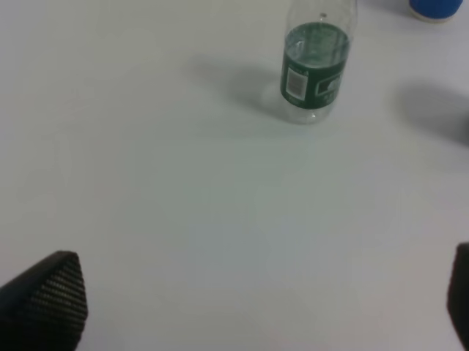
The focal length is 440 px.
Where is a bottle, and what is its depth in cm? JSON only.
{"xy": [319, 25], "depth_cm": 36.5}
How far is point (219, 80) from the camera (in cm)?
47.5
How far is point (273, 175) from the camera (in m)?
0.403
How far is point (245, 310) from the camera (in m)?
0.328
